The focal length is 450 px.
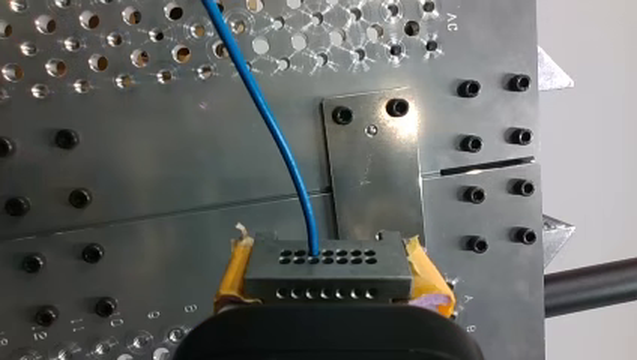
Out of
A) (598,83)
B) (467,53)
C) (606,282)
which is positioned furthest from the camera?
(606,282)

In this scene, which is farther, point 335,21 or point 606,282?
point 606,282

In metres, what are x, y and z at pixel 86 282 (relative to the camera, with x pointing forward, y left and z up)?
(0.241, 0.124, -0.048)

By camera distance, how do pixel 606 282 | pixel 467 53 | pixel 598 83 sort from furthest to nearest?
pixel 606 282 > pixel 598 83 > pixel 467 53

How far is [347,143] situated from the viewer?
0.243 meters

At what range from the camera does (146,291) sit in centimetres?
24.7

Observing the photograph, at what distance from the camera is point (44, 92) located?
221mm

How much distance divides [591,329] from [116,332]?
0.314 m

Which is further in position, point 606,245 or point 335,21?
point 606,245

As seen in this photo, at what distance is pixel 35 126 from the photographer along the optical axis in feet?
0.733

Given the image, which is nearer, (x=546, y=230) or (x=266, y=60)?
(x=266, y=60)

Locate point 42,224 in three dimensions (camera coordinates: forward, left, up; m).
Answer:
(0.233, 0.142, -0.016)

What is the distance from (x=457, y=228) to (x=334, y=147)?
8.9 cm

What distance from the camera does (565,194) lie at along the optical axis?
311 millimetres

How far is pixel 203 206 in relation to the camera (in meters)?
0.242

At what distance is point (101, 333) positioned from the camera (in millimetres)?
248

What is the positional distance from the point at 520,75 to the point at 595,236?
0.152 meters

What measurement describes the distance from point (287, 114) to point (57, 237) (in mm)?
135

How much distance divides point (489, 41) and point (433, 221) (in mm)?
104

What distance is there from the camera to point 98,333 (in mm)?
248

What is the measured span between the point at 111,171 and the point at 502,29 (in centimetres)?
22.1

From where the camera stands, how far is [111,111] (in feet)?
0.746

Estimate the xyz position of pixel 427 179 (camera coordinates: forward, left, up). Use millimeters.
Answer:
(257, -61, 8)
